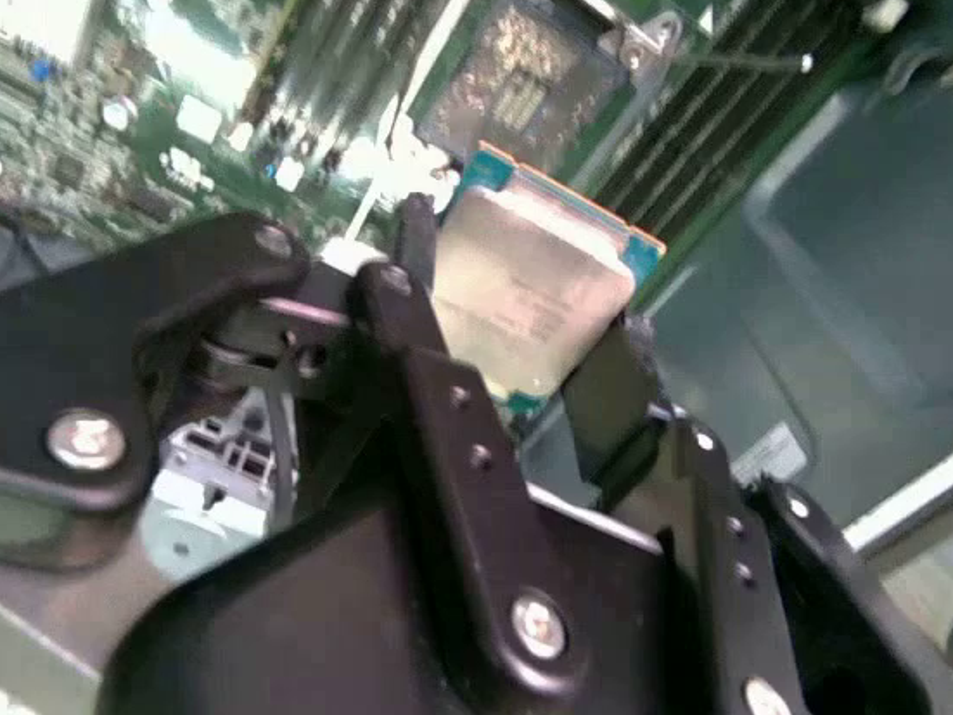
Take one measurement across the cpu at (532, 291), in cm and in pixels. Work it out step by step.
Real span ≈ 4.1 cm
Edge pixels: (438, 236), (602, 332)
Span in the image = sqrt((602 - 438)^2 + (332 - 236)^2) = 190 px
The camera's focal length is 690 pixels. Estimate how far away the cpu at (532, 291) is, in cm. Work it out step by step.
Distance = focal length * real span / span in the image = 690 * 4.1 / 190 = 14.9 cm
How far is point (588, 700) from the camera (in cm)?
6.6
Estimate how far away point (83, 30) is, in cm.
22.9
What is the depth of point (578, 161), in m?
0.253
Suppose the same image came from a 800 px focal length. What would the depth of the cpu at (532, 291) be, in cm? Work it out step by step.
Distance = focal length * real span / span in the image = 800 * 4.1 / 190 = 17.3 cm
